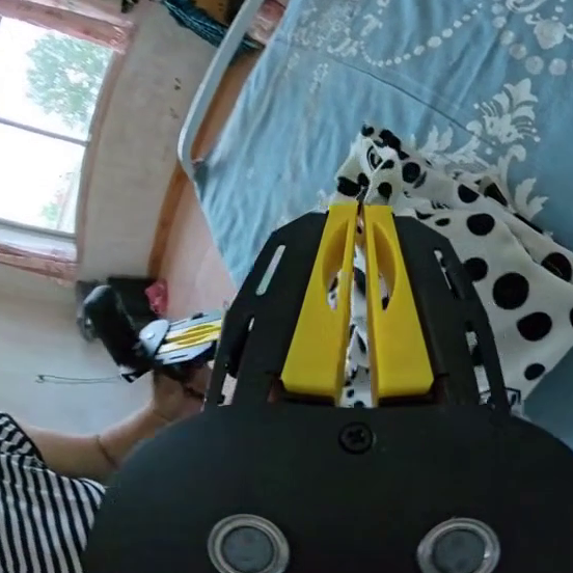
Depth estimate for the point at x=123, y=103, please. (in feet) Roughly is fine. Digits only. 8
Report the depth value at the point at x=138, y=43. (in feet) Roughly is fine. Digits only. 7
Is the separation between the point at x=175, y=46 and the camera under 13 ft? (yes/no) Yes
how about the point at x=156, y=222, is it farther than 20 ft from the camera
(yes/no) No
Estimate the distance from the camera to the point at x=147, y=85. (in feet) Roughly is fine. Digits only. 8
